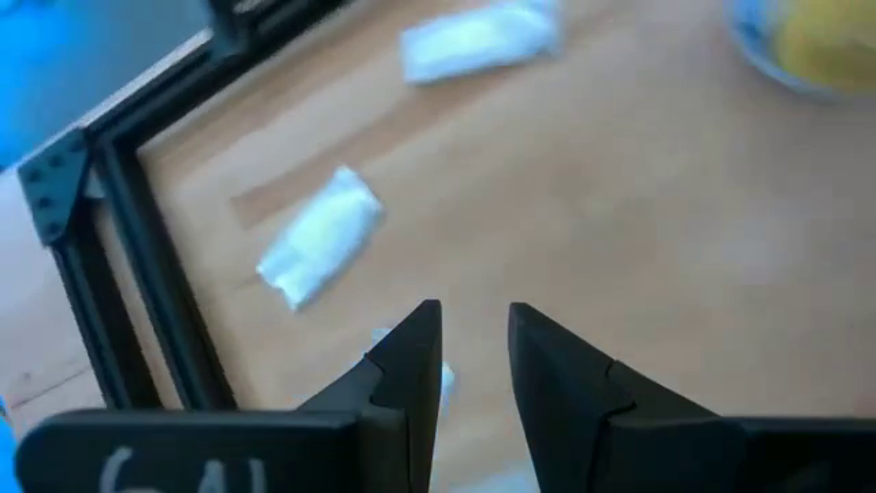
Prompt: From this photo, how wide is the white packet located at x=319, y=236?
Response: 4.4 cm

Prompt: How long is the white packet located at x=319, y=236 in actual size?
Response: 8.7 cm

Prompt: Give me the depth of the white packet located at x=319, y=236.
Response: 27.2 cm

